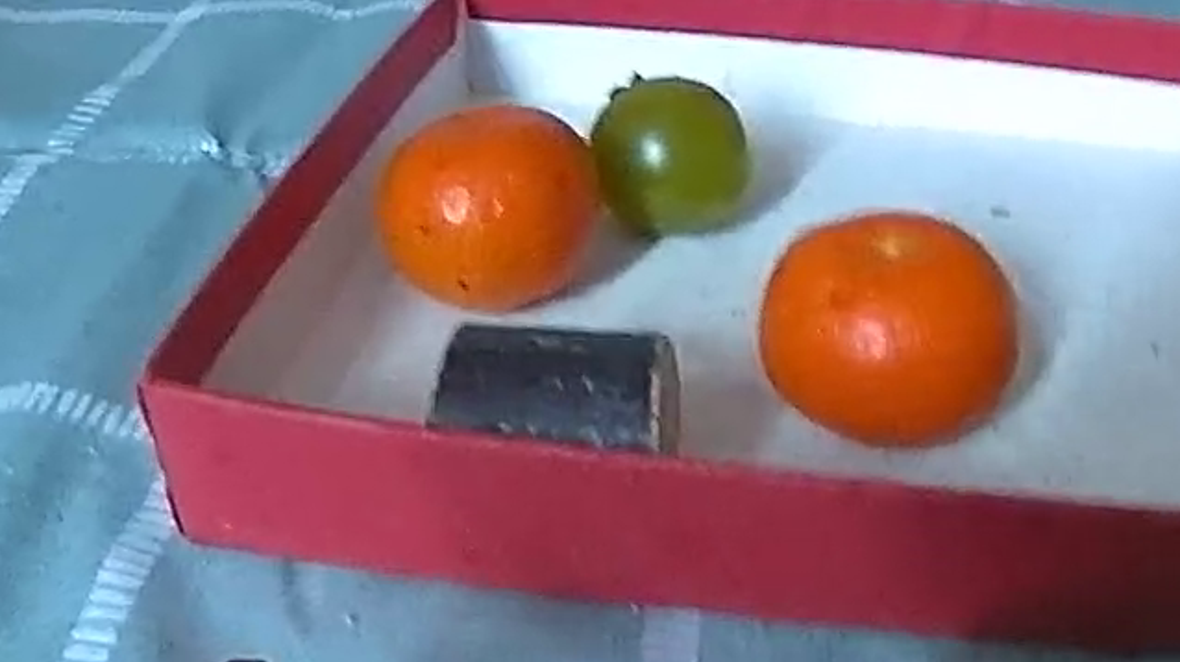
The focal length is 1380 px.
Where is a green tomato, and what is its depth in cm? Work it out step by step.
Pixel: (670, 139)
Edge pixels: (654, 80), (689, 231)
Size in pixels = sqrt((689 - 654)**2 + (231 - 80)**2) = 155 px
True size ~ 3.3 cm
Depth = focal length * true size / size in pixels = 1380 * 3.3 / 155 = 29.4 cm
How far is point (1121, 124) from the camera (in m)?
0.350
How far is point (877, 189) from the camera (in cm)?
32.5
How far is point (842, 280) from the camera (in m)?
0.232
